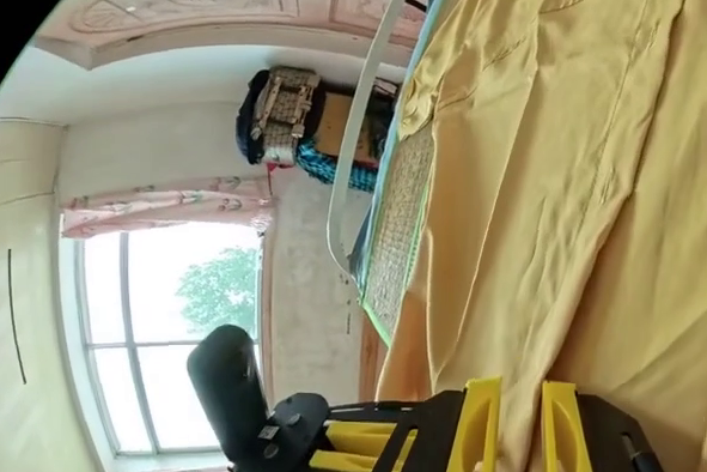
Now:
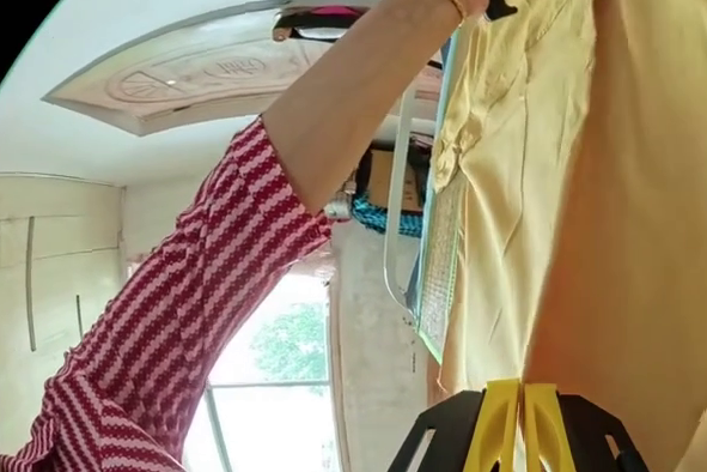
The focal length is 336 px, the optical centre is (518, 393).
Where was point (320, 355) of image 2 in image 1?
[249, 307]
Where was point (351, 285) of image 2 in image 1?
[286, 237]
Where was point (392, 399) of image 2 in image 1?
[324, 362]
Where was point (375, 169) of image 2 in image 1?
[327, 114]
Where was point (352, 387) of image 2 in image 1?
[282, 347]
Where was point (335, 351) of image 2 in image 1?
[266, 308]
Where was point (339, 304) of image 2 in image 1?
[272, 257]
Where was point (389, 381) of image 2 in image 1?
[321, 343]
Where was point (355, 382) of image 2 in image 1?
[286, 343]
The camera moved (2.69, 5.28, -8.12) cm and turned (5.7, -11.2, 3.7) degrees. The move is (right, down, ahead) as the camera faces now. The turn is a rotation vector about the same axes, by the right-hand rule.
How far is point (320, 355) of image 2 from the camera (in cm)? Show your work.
Match in image 1: (249, 307)
Lens distortion: too large to triangulate
Estimated depth ≈ 306.5 cm
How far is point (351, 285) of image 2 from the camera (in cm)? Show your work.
Match in image 1: (286, 237)
Lens distortion: too large to triangulate
Estimated depth ≈ 274.7 cm
